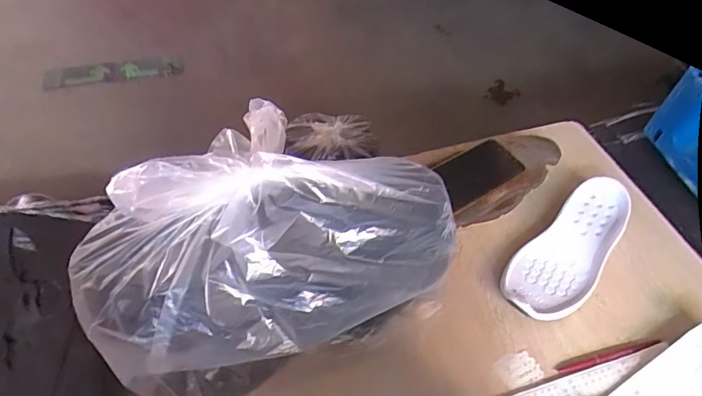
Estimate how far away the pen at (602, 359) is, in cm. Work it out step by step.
Opposite edges: (557, 371), (660, 339)
Actual size across the line of sight ~ 12.9 cm
Size in the image = sqrt((660 - 557)**2 + (371 - 339)**2) = 108 px
Focal length ~ 460 px
Depth = focal length * actual size / size in the image = 460 * 12.9 / 108 = 54.9 cm
